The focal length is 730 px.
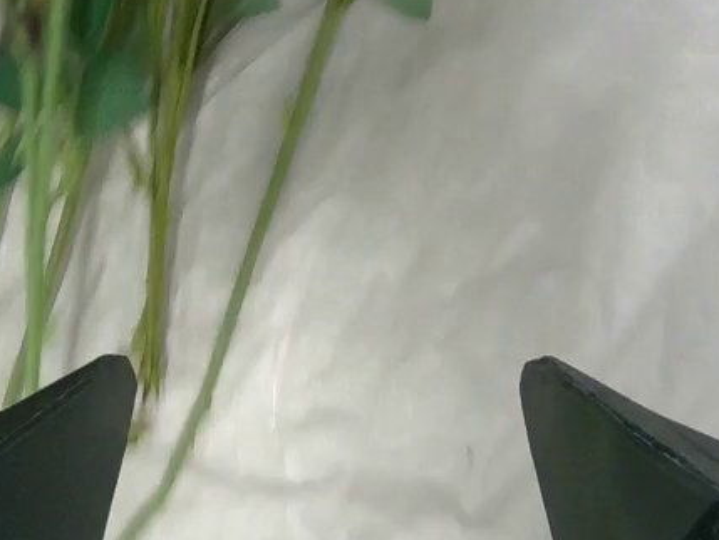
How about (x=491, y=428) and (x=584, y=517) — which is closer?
(x=584, y=517)

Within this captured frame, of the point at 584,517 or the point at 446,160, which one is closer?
the point at 584,517

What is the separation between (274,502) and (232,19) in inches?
7.51

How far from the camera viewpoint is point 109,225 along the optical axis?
0.285m

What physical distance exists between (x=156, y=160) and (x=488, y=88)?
12.9cm

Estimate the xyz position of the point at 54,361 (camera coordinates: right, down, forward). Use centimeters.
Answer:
(-12.5, 3.8, 29.2)

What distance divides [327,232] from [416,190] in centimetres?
3.7

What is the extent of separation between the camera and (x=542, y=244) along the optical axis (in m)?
0.275

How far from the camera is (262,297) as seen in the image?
0.285m

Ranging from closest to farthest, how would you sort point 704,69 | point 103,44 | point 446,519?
1. point 103,44
2. point 704,69
3. point 446,519

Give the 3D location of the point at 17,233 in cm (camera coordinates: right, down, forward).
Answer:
(-13.8, -1.5, 28.7)

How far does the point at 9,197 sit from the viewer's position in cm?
28.5

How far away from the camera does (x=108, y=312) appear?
0.289m

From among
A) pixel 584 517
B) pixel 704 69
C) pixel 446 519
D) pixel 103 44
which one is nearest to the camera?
pixel 584 517

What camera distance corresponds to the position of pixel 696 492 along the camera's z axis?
0.080 meters

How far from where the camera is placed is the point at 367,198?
0.913 feet

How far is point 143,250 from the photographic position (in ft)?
0.938

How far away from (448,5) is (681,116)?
3.71 inches

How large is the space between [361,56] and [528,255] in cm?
9.8

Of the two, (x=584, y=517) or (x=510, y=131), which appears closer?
(x=584, y=517)

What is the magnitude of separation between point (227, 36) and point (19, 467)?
0.710ft

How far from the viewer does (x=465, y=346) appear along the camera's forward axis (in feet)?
0.921

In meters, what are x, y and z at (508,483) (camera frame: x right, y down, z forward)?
(0.058, 0.084, 0.286)
